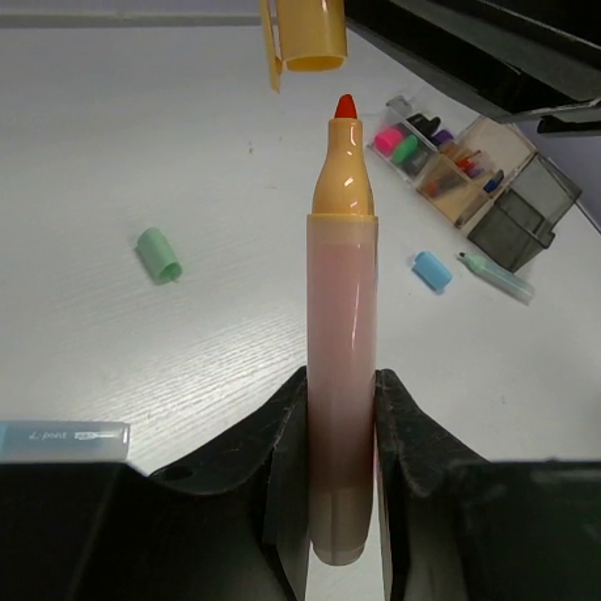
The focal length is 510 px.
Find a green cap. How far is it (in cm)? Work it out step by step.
Location: (160, 253)
Opposite edges: (143, 232), (171, 281)
Size in pixels = √((171 - 143)² + (281 - 232)²) = 56 px
Physical size ≈ 4.5 cm
Depth = focal length · physical size / size in pixels = 510 · 4.5 / 56 = 41.0 cm
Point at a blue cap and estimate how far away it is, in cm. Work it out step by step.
Location: (431, 271)
Opposite edges: (416, 256), (446, 285)
Size in pixels = √((446 - 416)² + (285 - 256)²) = 42 px
Physical size ≈ 4.5 cm
Depth = focal length · physical size / size in pixels = 510 · 4.5 / 42 = 54.6 cm
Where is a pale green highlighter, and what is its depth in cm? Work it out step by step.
Location: (500, 278)
Opposite edges: (461, 254), (532, 297)
Size in pixels = √((532 - 461)² + (297 - 254)²) = 83 px
Physical size ≈ 10.0 cm
Depth = focal length · physical size / size in pixels = 510 · 10.0 / 83 = 61.4 cm
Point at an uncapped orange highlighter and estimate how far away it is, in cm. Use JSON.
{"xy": [339, 329], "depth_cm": 10.4}
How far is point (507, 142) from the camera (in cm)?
66.9
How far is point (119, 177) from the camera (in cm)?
45.6
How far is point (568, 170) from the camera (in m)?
0.821
